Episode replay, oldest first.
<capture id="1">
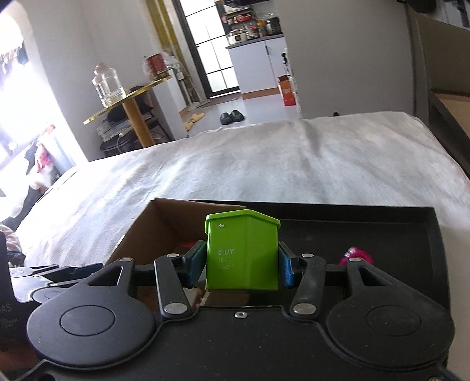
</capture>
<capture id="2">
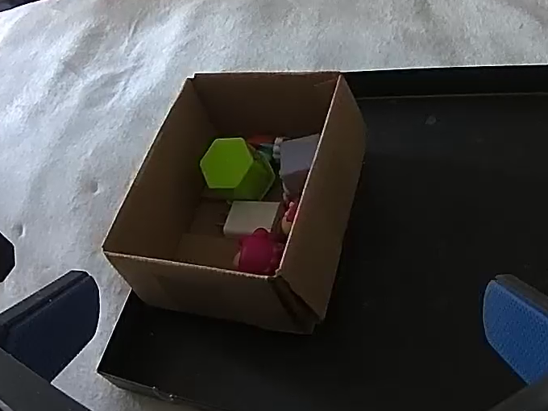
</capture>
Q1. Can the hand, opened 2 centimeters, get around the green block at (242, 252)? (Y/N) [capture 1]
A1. N

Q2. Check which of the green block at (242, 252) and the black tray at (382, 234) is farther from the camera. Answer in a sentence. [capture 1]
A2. Comparing how far the green block at (242, 252) and the black tray at (382, 234) are from the camera, the farther is the black tray.

